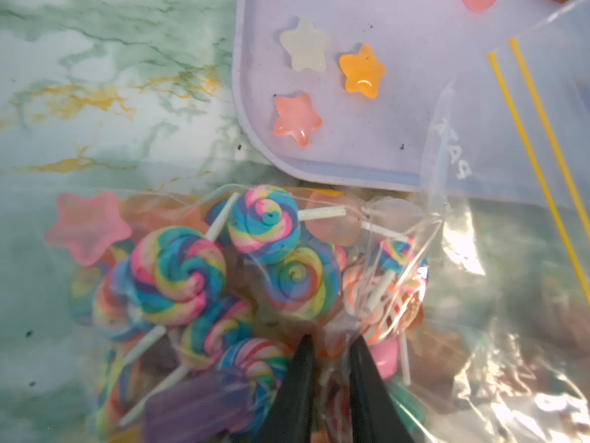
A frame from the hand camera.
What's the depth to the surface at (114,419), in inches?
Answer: The surface at (114,419) sits about 4 inches away.
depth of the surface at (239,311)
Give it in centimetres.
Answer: Approximately 9 centimetres.
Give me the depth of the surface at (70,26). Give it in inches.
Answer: I'd estimate 4 inches.
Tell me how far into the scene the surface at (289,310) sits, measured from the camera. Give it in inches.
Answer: It's roughly 4 inches from the lens.
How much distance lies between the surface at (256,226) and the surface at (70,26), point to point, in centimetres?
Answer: Just about 11 centimetres.
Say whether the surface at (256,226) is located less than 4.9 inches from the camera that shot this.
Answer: yes
